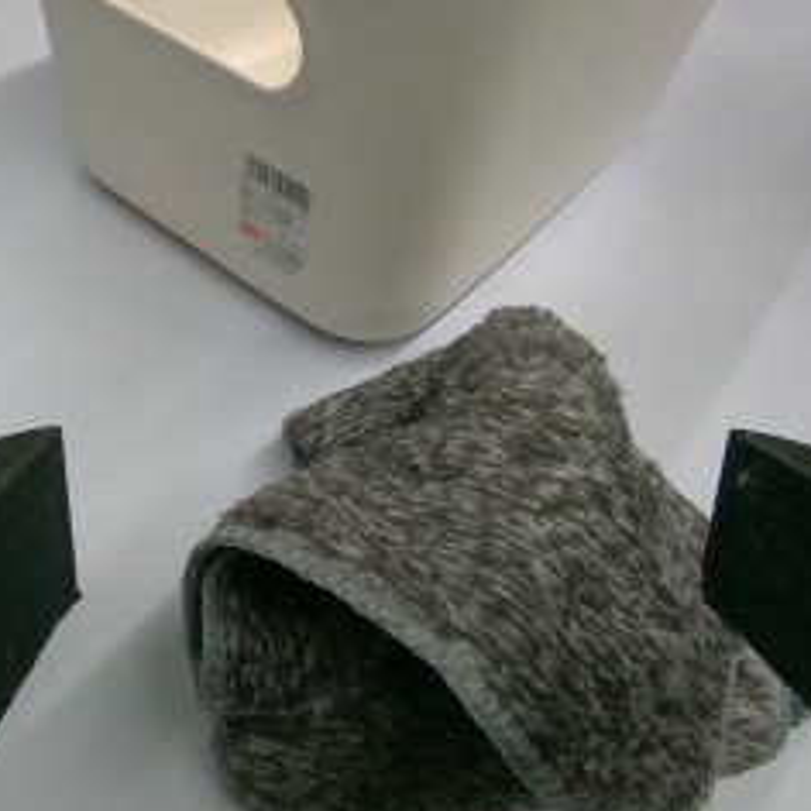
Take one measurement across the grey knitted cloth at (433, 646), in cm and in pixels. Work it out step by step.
Actual size ≈ 13.1 cm
Edge pixels: (216, 759), (695, 511)
Size in the image = √((695 - 216)² + (759 - 511)²) = 539 px
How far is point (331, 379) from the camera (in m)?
0.253
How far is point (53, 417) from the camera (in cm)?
23.2
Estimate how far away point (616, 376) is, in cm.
27.0
